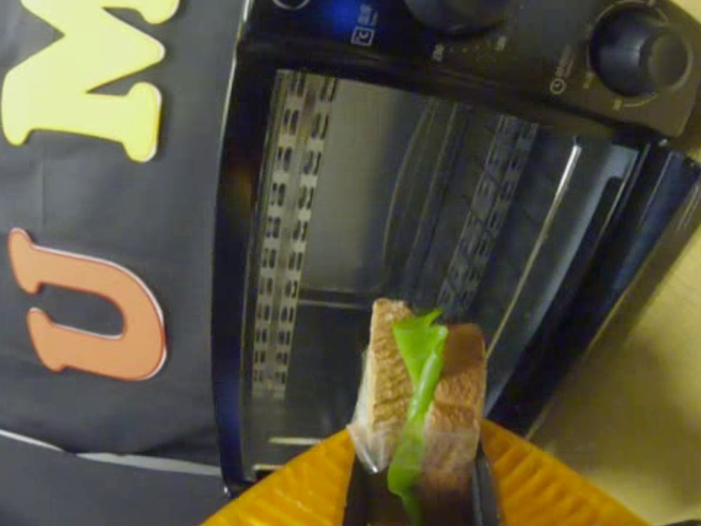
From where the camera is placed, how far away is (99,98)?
52.2 cm

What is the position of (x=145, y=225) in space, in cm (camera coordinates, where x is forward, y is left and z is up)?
(61.4, 29.2, 5.6)

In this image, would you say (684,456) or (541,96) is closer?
(541,96)

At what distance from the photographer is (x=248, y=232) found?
0.168m

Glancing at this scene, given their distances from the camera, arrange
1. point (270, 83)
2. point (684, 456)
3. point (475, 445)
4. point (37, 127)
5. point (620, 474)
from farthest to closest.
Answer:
1. point (37, 127)
2. point (620, 474)
3. point (684, 456)
4. point (270, 83)
5. point (475, 445)

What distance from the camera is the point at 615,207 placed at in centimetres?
17.7

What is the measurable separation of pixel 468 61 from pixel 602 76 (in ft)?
0.165

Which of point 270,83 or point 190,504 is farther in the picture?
point 190,504

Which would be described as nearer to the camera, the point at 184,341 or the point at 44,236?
the point at 44,236

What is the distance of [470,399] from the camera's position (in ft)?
0.384

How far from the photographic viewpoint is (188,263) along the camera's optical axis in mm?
649

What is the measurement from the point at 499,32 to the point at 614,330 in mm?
181

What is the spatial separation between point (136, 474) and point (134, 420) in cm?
13.7

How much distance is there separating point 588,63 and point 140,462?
0.997m

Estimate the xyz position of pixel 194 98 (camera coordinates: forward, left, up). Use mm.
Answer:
(531, 201, 229)

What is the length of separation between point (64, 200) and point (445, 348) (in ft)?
2.166

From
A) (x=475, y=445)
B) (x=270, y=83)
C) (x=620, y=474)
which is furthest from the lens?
(x=620, y=474)

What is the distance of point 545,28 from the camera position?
0.120 meters

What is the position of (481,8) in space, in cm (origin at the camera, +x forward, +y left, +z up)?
(10.9, -3.5, 8.1)

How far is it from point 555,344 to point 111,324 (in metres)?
0.693

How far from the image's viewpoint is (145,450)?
79.1 centimetres

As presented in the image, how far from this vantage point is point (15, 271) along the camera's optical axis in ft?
2.090

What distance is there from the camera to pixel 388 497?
0.359ft
